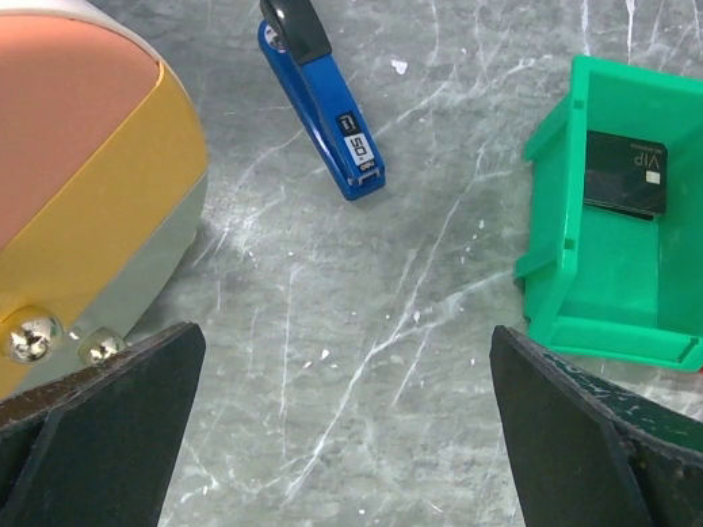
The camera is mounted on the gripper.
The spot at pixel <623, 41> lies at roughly 42.7 cm from the camera.
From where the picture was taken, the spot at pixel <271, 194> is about 37.5 cm away.
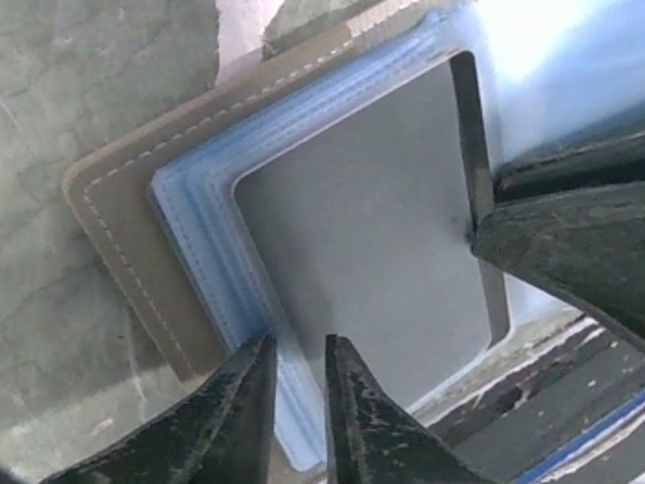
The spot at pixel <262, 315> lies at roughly 14.4 cm from the camera.
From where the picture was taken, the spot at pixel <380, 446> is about 8.7 cm away.
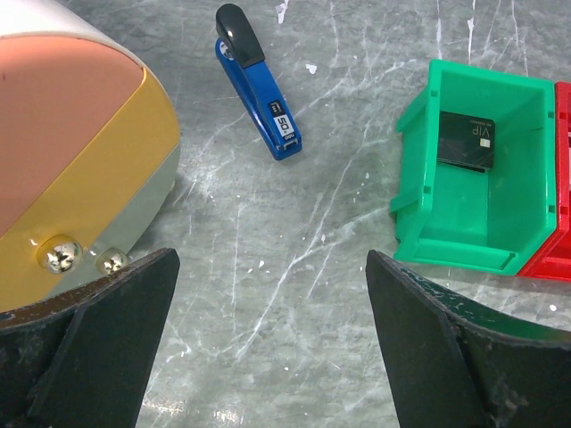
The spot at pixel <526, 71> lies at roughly 41.3 cm from the camera.
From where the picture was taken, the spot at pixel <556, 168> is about 30.8 cm away.
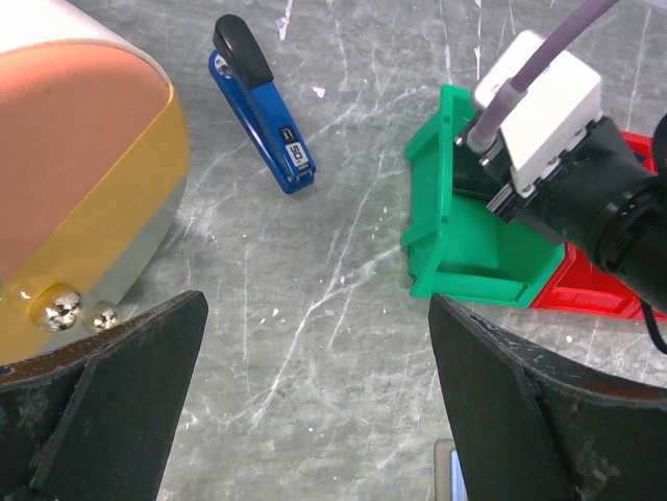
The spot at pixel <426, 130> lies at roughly 37.3 cm from the camera.
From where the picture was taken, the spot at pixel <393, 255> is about 39.3 cm away.
